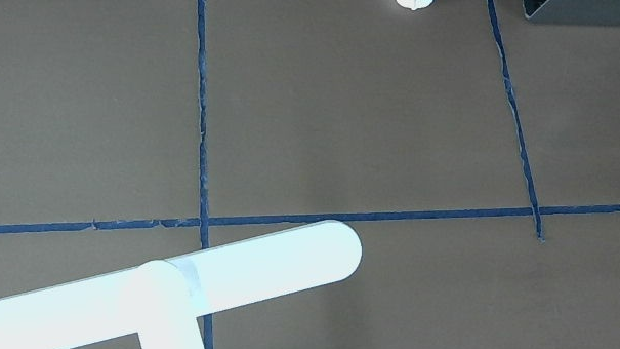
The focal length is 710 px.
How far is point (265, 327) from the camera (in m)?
0.785
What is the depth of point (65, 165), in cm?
85.2
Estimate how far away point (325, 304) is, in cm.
80.2
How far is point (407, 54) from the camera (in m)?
0.943
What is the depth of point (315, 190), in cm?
85.4
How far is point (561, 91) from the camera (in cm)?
93.0
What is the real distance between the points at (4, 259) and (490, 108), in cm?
62.7
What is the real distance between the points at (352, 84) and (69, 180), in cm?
37.7
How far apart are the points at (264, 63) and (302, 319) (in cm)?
33.3
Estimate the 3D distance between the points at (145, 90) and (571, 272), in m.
0.560
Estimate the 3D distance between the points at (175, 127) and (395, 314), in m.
0.344
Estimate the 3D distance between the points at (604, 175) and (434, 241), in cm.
24.0
